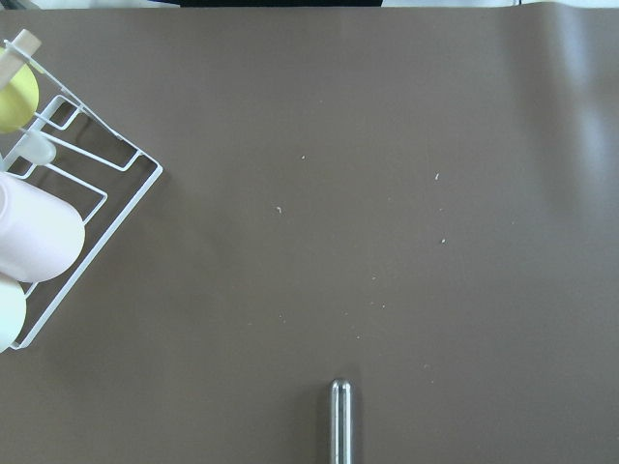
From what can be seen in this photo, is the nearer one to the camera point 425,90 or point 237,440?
point 237,440

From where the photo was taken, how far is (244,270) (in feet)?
1.53

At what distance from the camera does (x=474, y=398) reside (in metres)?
0.47

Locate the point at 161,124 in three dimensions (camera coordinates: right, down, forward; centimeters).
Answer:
(-15.9, -11.8, 48.2)

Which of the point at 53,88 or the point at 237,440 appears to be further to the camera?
the point at 53,88

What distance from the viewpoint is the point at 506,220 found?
0.49 metres

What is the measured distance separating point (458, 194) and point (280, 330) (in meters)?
0.24

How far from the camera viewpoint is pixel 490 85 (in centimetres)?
51.1

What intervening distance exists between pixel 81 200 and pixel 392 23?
392 mm

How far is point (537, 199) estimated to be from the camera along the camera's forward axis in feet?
1.63

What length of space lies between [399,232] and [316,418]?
8.25 inches

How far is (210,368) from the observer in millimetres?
452

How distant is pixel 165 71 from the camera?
1.607 ft

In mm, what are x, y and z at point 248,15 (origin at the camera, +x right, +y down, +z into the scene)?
(-69, -246, 505)

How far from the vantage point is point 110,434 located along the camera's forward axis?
0.44 meters

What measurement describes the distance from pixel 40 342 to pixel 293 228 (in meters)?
0.28

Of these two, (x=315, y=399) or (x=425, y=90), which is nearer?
(x=315, y=399)

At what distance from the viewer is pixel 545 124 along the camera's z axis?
0.51 metres

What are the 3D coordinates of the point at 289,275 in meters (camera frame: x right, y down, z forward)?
(-0.021, 0.043, 0.469)

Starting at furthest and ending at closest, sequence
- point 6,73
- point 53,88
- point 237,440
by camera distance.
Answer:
1. point 53,88
2. point 237,440
3. point 6,73

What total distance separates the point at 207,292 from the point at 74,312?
5.23 inches

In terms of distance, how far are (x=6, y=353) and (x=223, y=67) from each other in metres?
0.37

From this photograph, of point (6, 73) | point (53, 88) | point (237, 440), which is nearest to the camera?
point (6, 73)
